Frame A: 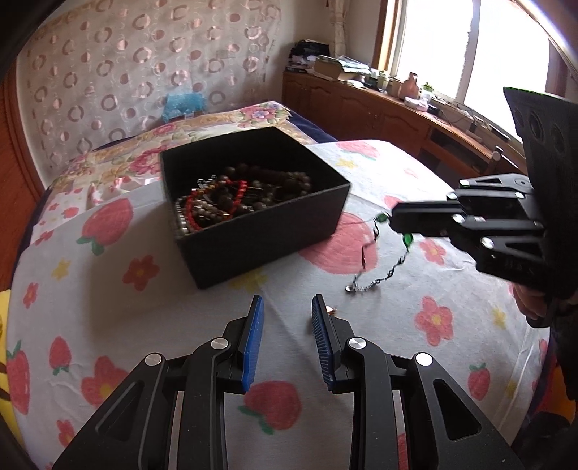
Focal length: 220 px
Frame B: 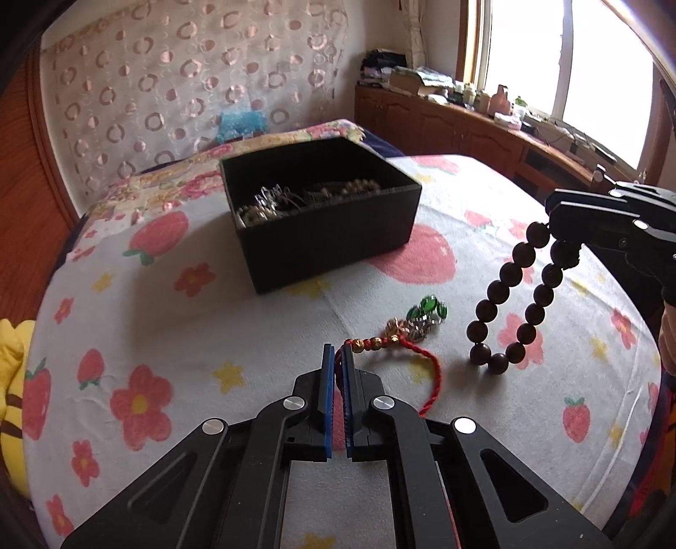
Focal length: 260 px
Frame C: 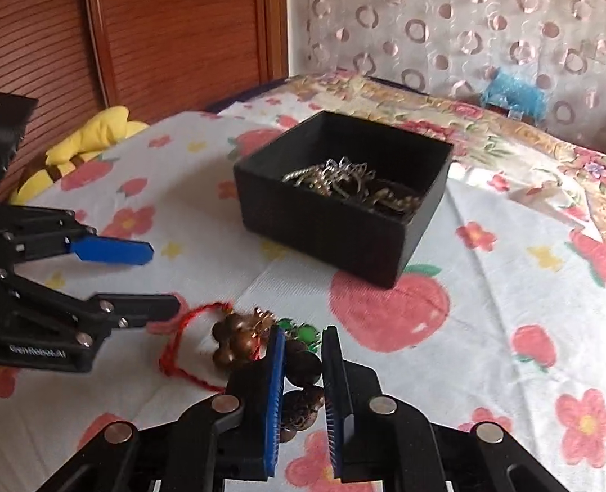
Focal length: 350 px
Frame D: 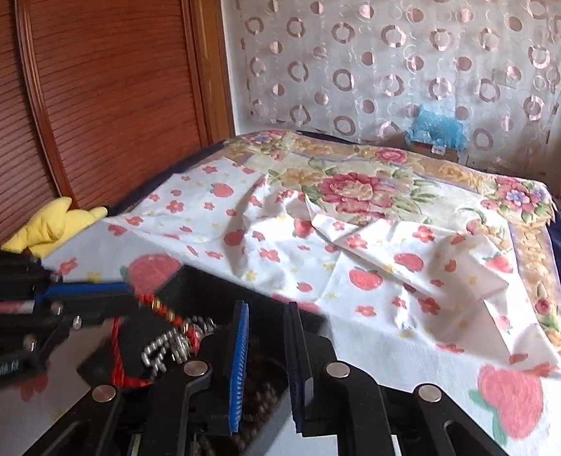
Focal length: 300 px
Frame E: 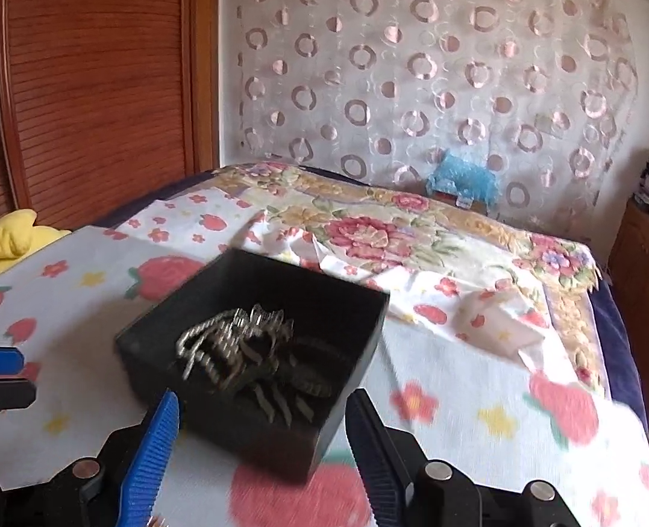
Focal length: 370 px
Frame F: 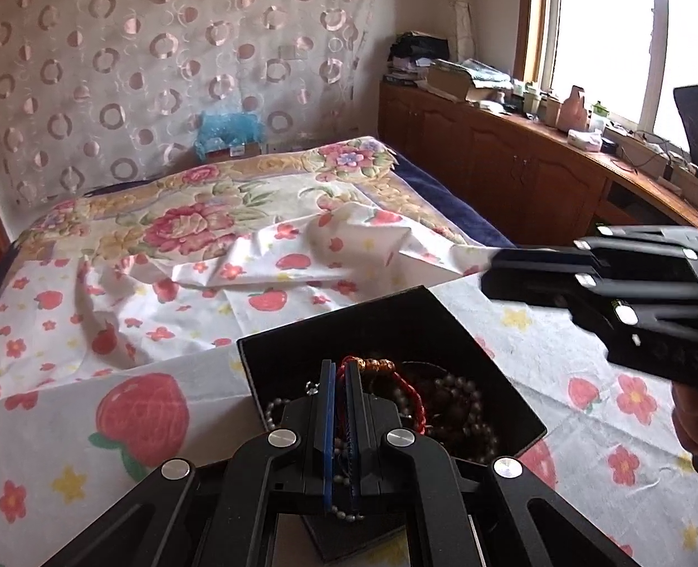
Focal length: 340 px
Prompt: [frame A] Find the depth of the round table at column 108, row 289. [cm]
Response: 14.0 centimetres.

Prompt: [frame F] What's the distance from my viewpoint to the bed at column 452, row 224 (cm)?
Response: 95.5 centimetres.

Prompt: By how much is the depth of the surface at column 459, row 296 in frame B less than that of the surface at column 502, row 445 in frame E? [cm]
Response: 3.5 centimetres.

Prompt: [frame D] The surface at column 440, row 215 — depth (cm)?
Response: 85.0 centimetres.

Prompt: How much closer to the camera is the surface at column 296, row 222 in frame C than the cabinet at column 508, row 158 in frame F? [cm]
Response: 108.4 centimetres.

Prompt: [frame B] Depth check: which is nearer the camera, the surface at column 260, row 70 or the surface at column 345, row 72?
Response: The surface at column 260, row 70.

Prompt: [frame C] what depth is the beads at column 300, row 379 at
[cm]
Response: 11.0 centimetres.

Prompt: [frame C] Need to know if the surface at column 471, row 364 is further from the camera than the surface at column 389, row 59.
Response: No.

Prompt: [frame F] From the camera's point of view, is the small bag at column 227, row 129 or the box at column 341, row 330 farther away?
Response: The small bag.

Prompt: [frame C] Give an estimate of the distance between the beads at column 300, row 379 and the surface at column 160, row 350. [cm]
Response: 12.1 centimetres.

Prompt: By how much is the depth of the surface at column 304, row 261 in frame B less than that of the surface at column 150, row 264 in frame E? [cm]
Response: 18.6 centimetres.

